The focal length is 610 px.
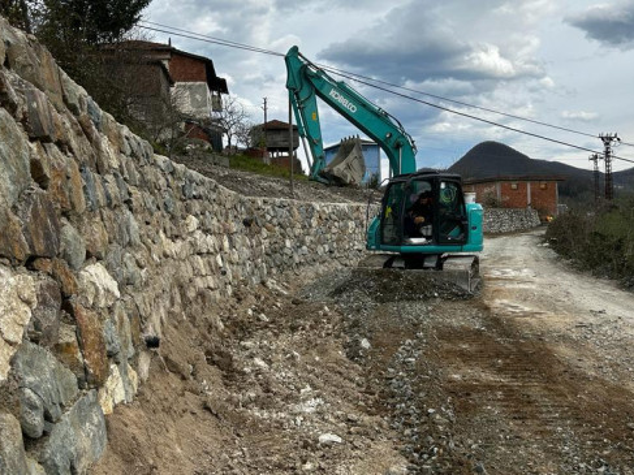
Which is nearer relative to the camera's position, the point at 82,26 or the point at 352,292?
the point at 352,292

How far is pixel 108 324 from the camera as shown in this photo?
13.2 feet

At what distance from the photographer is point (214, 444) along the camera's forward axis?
4557 millimetres

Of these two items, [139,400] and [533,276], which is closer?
[139,400]

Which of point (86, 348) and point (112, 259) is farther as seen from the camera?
point (112, 259)

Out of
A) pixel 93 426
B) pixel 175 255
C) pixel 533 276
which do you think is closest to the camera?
pixel 93 426

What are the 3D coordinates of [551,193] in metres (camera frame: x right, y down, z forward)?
(21.17, -4.01, 56.49)

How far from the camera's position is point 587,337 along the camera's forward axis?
8545mm

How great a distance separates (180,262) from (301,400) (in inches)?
88.0

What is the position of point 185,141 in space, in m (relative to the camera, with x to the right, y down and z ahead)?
(-5.12, -3.75, 23.45)

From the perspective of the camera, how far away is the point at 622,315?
1031 cm

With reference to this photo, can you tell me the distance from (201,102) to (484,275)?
1027 inches

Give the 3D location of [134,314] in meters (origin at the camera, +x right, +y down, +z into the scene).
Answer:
(-1.44, 0.61, 4.75)

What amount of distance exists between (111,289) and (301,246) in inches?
398

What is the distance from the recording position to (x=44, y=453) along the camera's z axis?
2.79m

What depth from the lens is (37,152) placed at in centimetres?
335

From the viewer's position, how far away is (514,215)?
153 feet

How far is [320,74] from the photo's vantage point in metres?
16.9

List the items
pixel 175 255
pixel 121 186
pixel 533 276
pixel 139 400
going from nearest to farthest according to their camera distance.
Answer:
pixel 139 400 < pixel 121 186 < pixel 175 255 < pixel 533 276

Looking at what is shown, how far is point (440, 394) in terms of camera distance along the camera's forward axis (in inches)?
242

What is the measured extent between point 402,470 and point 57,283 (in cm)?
285

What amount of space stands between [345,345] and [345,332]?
694 millimetres

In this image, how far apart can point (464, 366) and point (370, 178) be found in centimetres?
3060
